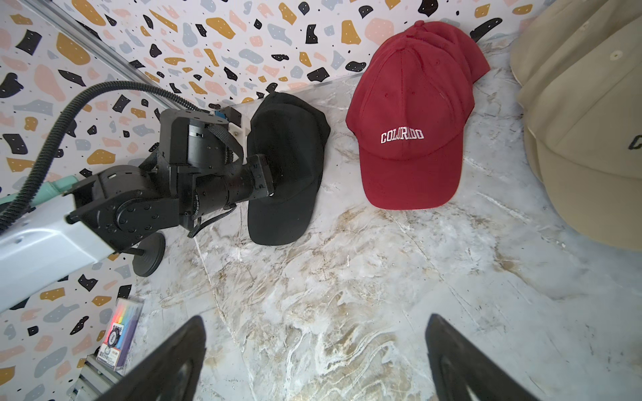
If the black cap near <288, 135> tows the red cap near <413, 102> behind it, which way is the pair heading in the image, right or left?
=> left
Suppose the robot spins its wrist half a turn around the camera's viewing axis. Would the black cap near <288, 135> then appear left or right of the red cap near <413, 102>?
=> right
